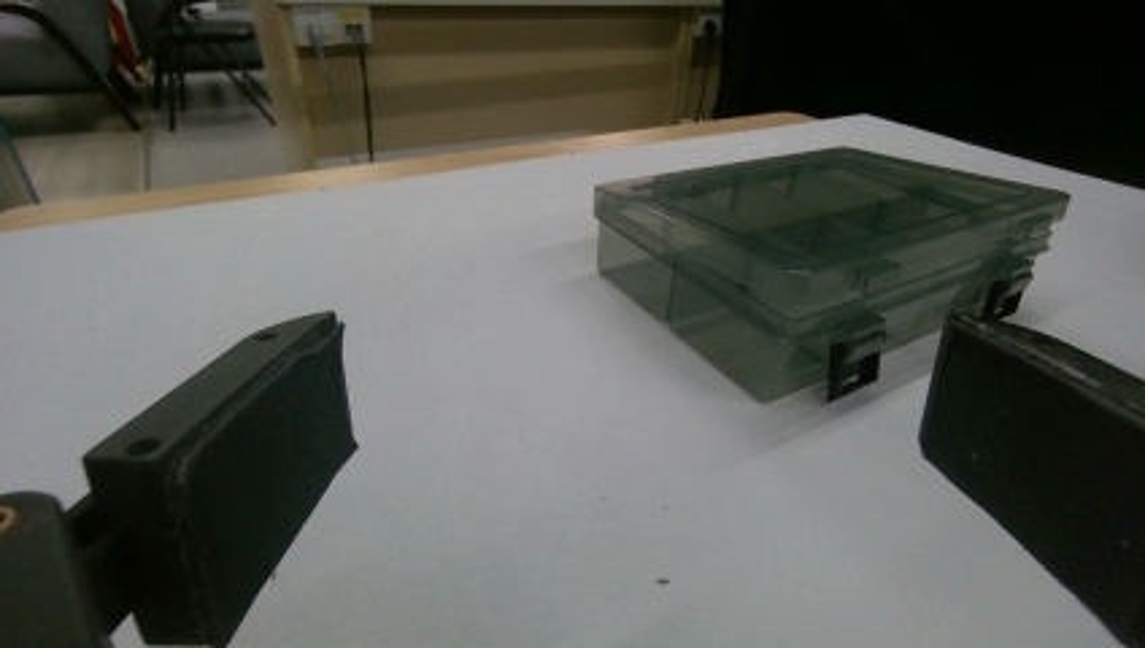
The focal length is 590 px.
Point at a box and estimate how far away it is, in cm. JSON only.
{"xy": [752, 284], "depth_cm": 22.0}
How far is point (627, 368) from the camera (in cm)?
25.1
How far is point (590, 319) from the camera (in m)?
0.281
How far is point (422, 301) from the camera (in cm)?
28.8
